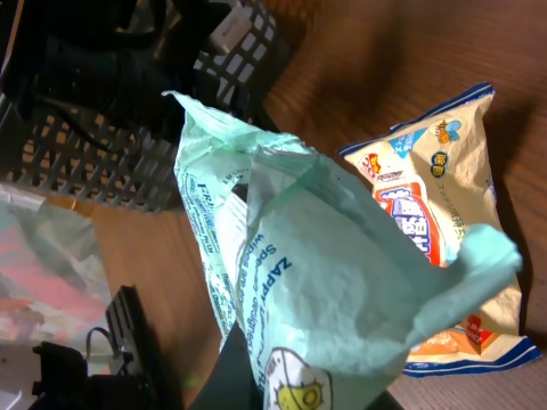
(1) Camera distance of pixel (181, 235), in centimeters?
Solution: 58.3
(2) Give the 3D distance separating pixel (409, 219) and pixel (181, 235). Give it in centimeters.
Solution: 39.4
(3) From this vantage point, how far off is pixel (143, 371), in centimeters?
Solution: 48.5
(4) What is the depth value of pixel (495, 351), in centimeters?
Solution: 22.7
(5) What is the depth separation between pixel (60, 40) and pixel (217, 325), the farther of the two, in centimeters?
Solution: 21.2
